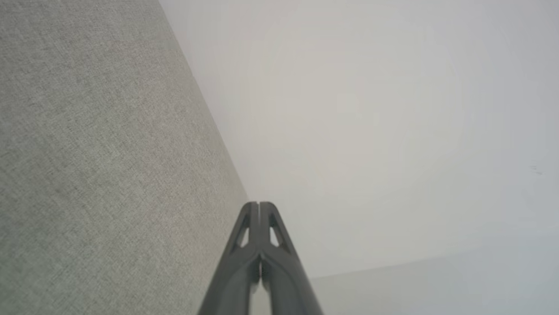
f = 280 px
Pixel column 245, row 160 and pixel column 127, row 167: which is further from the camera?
pixel column 245, row 160
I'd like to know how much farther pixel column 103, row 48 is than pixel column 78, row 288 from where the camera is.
2.7 in
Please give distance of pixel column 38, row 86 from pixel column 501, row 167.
30.0 in
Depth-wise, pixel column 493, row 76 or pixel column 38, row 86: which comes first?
pixel column 38, row 86
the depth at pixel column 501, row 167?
23.6 in
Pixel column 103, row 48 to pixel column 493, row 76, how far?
23.6 in
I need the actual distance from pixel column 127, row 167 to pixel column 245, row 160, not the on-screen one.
18.2 in
